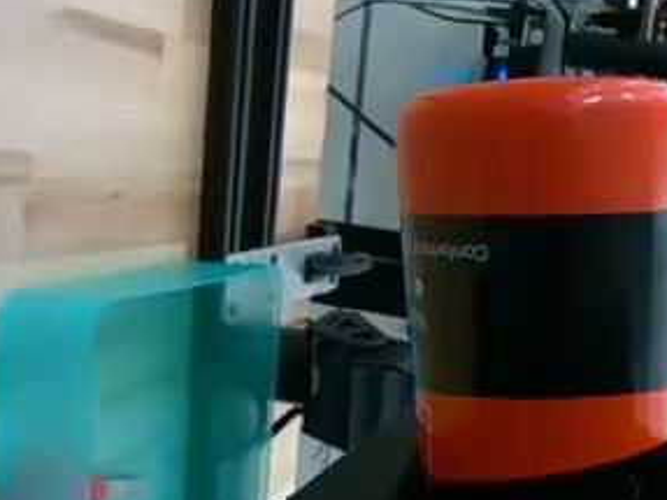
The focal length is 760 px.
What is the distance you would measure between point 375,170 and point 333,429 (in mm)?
2589

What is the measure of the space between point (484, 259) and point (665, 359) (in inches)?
0.91

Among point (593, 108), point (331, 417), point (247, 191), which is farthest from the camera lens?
point (247, 191)

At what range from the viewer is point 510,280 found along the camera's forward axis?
0.076 m

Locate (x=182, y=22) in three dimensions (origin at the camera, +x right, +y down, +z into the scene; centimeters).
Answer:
(-9.2, -14.3, 51.4)

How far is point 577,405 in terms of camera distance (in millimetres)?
75

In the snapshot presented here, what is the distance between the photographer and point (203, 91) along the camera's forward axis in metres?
0.544

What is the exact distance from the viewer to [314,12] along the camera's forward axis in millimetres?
658

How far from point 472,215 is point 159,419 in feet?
1.621

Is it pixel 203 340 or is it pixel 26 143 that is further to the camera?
pixel 203 340

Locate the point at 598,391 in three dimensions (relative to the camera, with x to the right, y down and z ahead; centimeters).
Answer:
(2.8, 1.5, 7.4)

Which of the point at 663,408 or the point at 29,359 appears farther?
the point at 29,359

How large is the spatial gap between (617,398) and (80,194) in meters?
0.418

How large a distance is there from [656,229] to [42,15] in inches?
15.80

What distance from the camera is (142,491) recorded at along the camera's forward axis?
20.91 inches

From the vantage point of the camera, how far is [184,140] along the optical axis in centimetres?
53.3

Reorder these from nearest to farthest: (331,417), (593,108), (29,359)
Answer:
(593,108) < (29,359) < (331,417)

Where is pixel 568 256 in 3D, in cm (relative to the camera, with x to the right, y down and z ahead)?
(2.4, 0.1, 7.4)

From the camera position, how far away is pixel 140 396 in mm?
518

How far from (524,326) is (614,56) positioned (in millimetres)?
991

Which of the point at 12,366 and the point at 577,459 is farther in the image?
the point at 12,366

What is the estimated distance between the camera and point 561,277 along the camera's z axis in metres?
0.074

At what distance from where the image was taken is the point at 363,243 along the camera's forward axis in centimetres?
140.9
